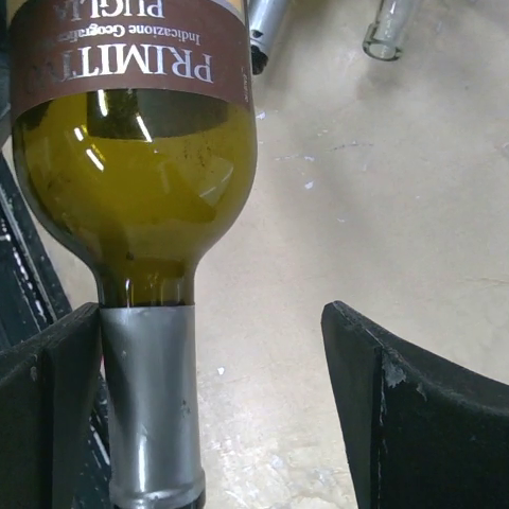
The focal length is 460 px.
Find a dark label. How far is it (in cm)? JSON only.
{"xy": [89, 45], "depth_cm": 11.5}
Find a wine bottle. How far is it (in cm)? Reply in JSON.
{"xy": [133, 106], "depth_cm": 11.6}
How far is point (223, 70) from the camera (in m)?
0.128
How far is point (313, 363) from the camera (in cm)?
35.8
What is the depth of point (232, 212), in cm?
13.7
